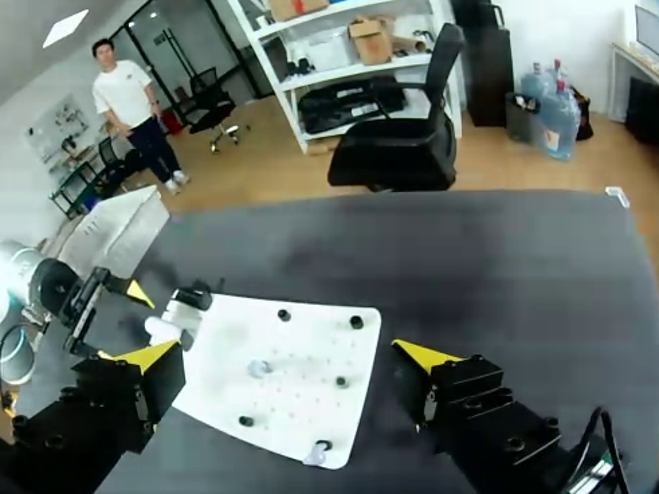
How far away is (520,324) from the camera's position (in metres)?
0.223

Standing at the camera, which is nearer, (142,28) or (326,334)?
(326,334)

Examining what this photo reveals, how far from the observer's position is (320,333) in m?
0.278

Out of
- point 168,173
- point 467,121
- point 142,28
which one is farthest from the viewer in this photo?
point 142,28

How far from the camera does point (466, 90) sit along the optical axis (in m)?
1.751

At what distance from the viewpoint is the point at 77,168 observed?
265.3cm

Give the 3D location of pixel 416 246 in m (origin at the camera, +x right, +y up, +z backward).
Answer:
(0.102, 0.001, -0.321)

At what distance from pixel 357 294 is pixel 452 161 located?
86.4 cm

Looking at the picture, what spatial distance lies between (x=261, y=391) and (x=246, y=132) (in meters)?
3.050

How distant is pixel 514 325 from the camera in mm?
225

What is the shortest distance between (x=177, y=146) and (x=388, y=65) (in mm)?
3252

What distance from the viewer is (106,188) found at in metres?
2.398

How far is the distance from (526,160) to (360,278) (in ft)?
5.677

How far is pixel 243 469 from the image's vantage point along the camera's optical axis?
20.1 cm

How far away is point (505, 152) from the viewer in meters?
1.512

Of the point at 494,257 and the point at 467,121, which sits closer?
the point at 494,257

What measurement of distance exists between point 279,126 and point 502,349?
9.264 feet

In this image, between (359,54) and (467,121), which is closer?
(359,54)

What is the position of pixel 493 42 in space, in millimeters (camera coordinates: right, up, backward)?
(1123, 1313, -1260)

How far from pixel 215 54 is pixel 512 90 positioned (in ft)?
11.948

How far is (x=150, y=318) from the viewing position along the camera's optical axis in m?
0.282

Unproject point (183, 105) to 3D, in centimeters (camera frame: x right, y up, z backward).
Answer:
(-222.7, 225.0, -362.8)

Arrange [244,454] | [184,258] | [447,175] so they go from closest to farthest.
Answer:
1. [244,454]
2. [184,258]
3. [447,175]
